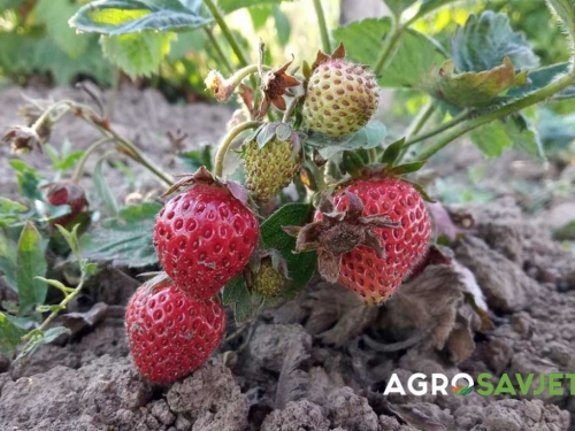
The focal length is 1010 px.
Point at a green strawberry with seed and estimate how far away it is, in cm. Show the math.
Position in the image: (338, 95)
Edge pixels: (336, 137), (342, 45)
Size in pixels = sqrt((342 - 336)^2 + (137 - 45)^2) = 92 px
True size: about 2.6 cm
Distance from the camera = focal length * true size / size in pixels = 1010 * 2.6 / 92 = 28.5 cm
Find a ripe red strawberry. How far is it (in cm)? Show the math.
Position in the image: (369, 236)
Edge pixels: (320, 271), (422, 200)
Size in pixels = sqrt((422 - 320)^2 + (271 - 200)^2) = 124 px
True size: about 3.6 cm
Distance from the camera = focal length * true size / size in pixels = 1010 * 3.6 / 124 = 29.3 cm
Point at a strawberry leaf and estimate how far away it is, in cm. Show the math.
Position in the image: (404, 58)
Edge pixels: (334, 31), (441, 63)
Size in pixels = sqrt((441 - 334)^2 + (63 - 31)^2) = 112 px
True size: about 4.3 cm
Distance from the camera = focal length * true size / size in pixels = 1010 * 4.3 / 112 = 38.8 cm
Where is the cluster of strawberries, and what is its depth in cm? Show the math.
Position in the image: (230, 229)
Edge pixels: (129, 339), (398, 151)
Size in pixels = sqrt((398 - 129)^2 + (339 - 151)^2) = 328 px
True size: about 9.2 cm
Distance from the camera = focal length * true size / size in pixels = 1010 * 9.2 / 328 = 28.3 cm
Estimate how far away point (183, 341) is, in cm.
29.1
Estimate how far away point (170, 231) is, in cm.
27.7
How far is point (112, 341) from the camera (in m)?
0.329
